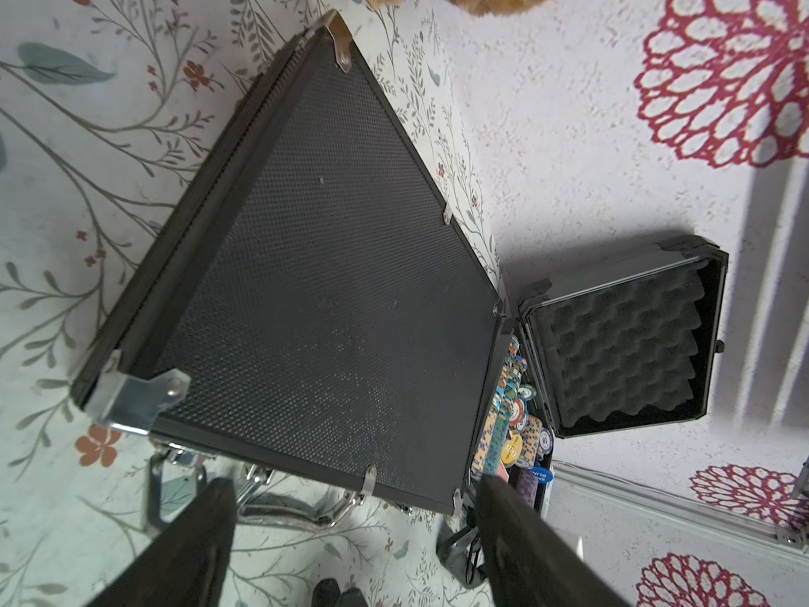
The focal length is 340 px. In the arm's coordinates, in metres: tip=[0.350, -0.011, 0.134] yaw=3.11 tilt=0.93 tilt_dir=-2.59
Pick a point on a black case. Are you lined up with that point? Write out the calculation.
Black case: pixel (312, 292)
Where the gripper would land if it went straight down: (232, 425)
Gap right in the picture ≈ 0.044 m
Gap up in the picture ≈ 0.053 m
Picture right, in the arm's axes = (cos(yaw), sin(yaw)) = (cos(3.11), sin(3.11)) = (-1.000, 0.032)
Picture up, in the arm's axes = (-sin(yaw), cos(yaw)) = (-0.032, -1.000)
Move = gap right × picture right + gap up × picture up = 0.044 × (-1.000, 0.032) + 0.053 × (-0.032, -1.000) = (-0.046, -0.052) m
Goal = tip + move = (0.350, -0.011) + (-0.046, -0.052) = (0.304, -0.063) m
Length of the move = √((-0.046)² + (-0.052)²) = 0.069 m
Lined up (within 0.02 m)? 0.069 ≥ 0.02, so no
